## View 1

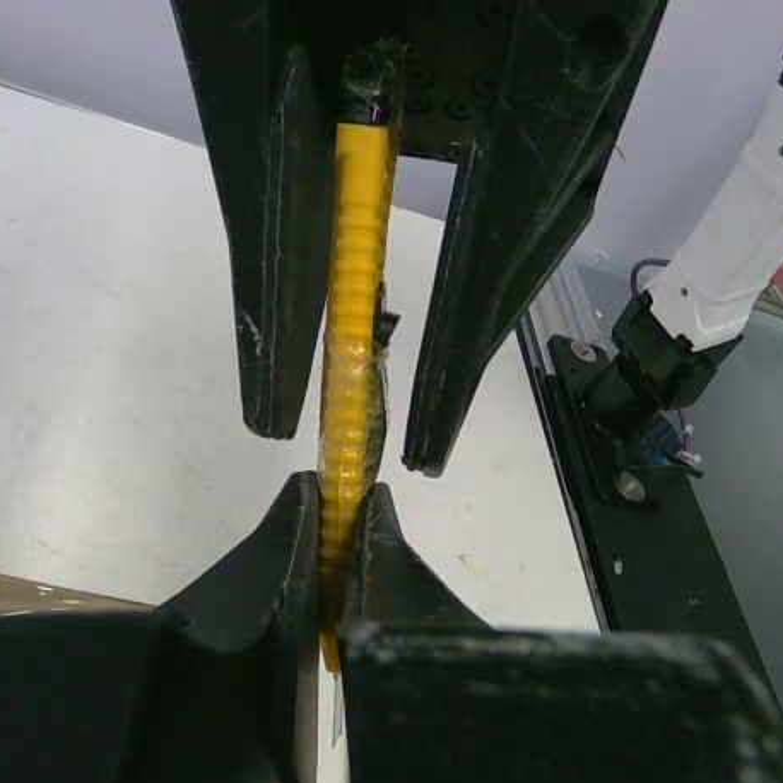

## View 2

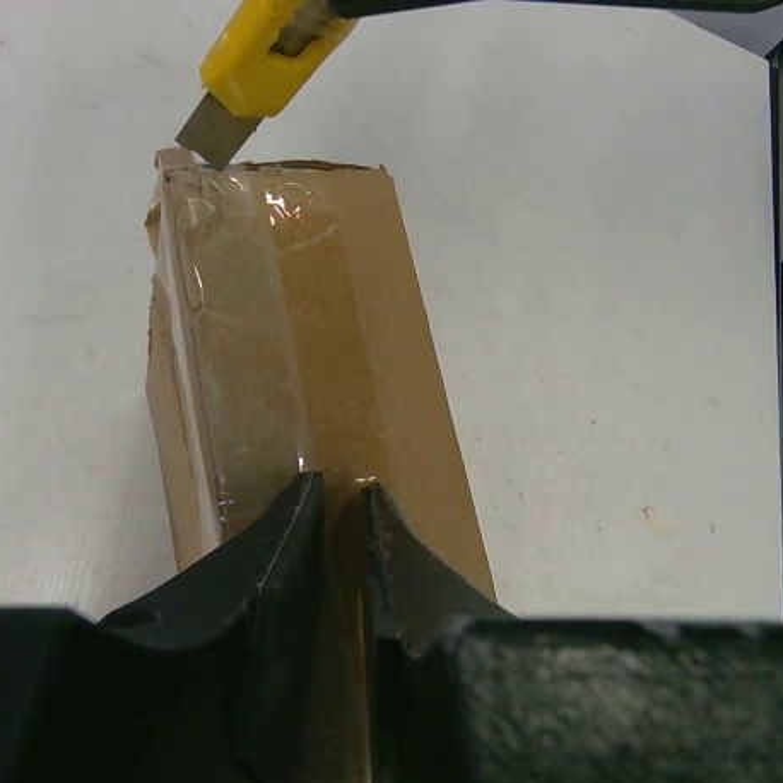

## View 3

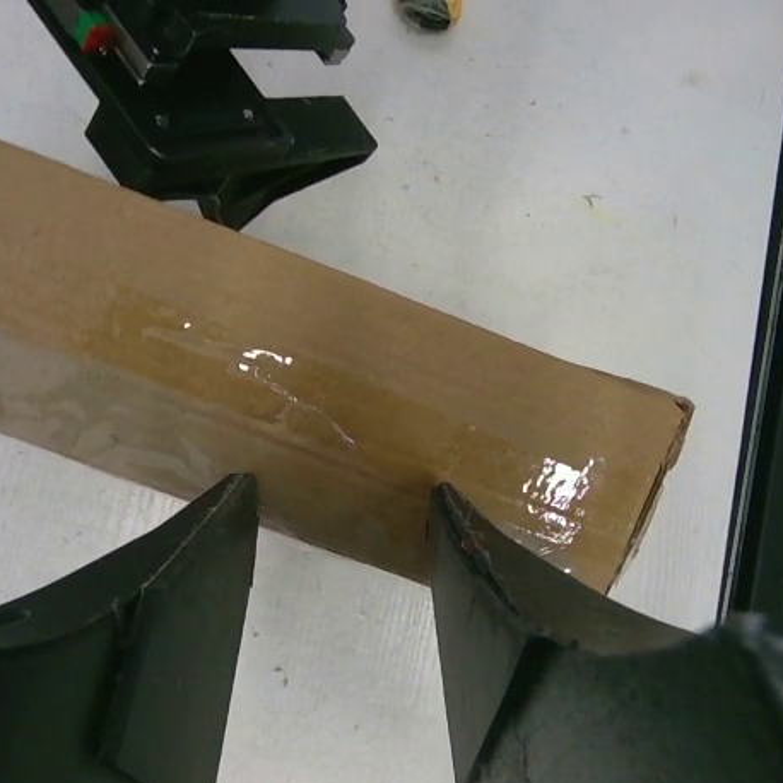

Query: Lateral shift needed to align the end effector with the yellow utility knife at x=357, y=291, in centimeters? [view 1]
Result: 0.4 cm to the right
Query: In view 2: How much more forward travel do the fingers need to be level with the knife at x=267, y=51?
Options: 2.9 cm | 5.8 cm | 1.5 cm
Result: 5.8 cm
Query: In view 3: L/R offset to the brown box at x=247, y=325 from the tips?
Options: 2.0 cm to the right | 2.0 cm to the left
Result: 2.0 cm to the left
